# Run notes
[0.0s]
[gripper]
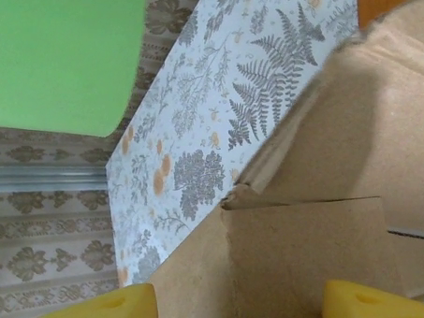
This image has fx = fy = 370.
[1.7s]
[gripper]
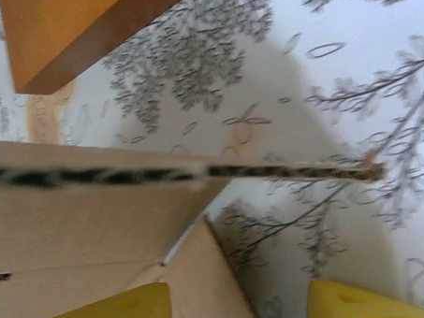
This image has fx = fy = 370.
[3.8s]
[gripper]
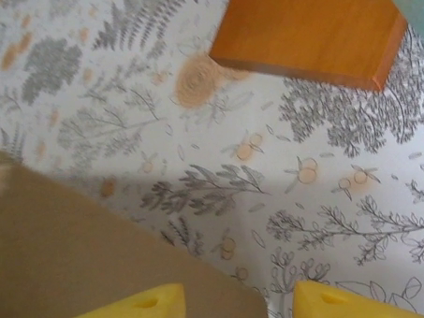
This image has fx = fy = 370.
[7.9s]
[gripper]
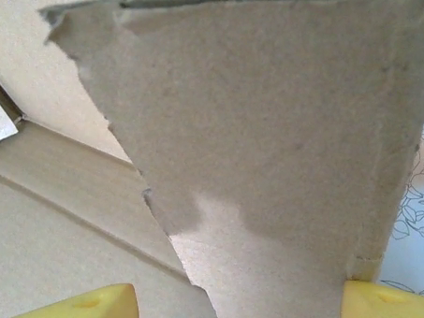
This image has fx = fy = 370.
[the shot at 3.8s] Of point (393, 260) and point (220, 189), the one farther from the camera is point (220, 189).
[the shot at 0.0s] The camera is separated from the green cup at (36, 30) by 105 mm.
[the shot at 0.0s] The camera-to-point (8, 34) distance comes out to 103 mm.
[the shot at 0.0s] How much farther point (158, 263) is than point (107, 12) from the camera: 443 mm.
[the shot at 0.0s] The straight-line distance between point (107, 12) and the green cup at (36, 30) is 20 mm.
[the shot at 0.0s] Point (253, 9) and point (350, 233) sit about 299 mm from each other.
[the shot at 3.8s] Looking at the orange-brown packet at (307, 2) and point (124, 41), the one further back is point (124, 41).
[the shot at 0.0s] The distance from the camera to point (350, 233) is 108 mm.
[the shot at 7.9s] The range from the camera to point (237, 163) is 68 mm.
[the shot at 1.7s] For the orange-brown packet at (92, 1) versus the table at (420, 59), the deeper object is the orange-brown packet.
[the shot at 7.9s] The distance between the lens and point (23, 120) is 288 mm.
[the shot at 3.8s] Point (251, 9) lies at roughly 240 mm from the camera.
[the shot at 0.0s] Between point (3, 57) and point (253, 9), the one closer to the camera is point (3, 57).
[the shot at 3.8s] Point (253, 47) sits 232 mm from the camera.
